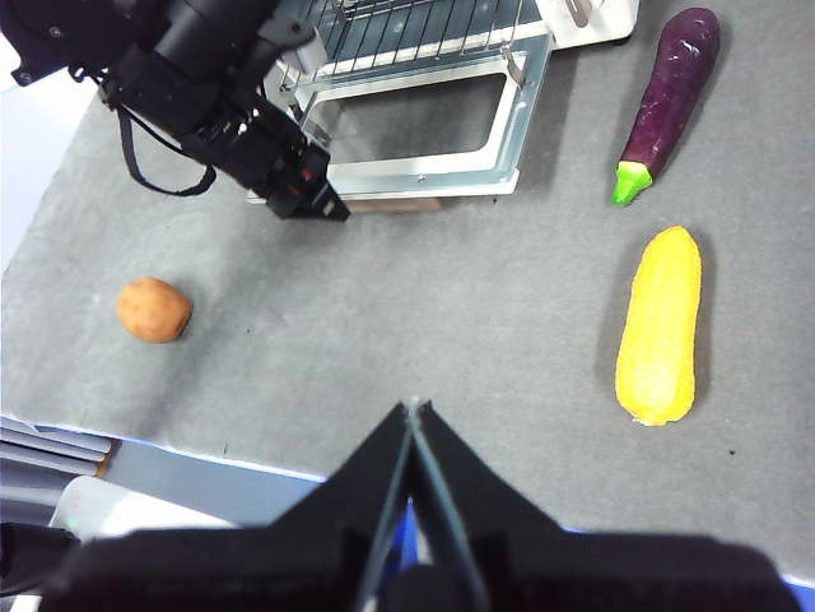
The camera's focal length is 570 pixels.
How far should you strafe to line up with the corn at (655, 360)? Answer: 14.5 centimetres to the right
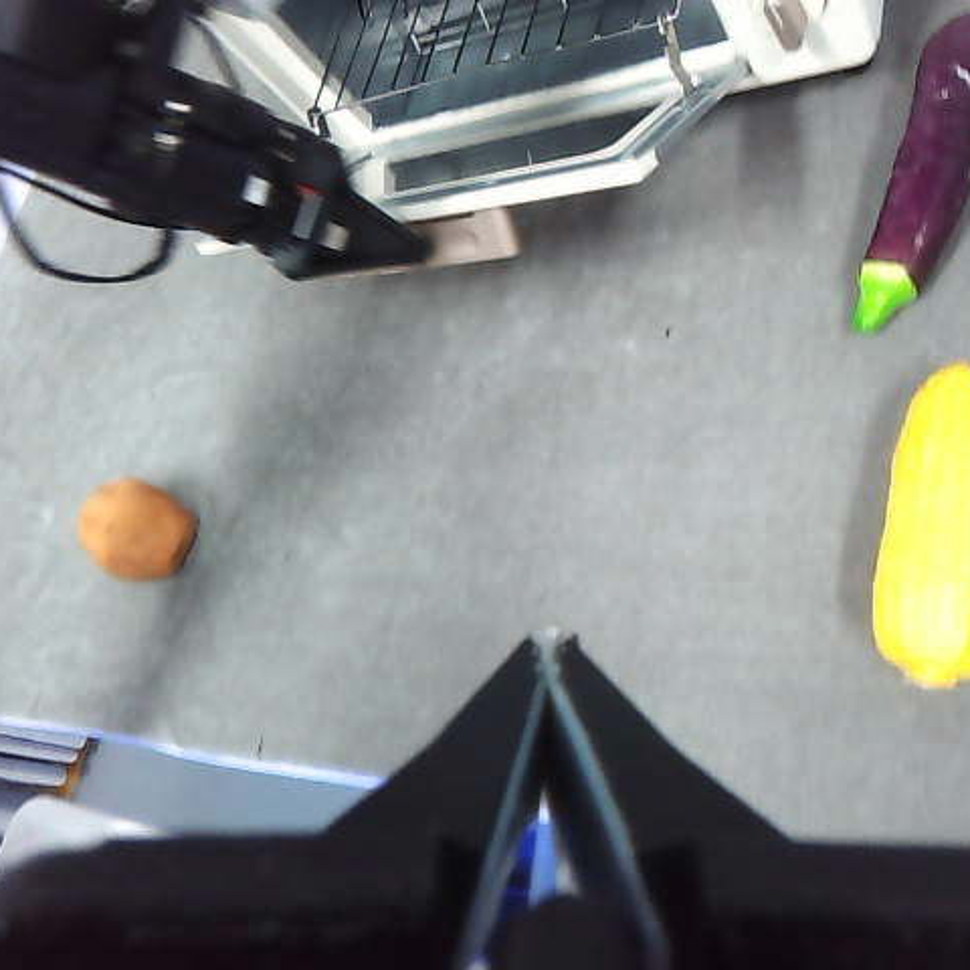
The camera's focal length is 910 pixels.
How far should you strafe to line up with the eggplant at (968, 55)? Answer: 19.3 centimetres to the right
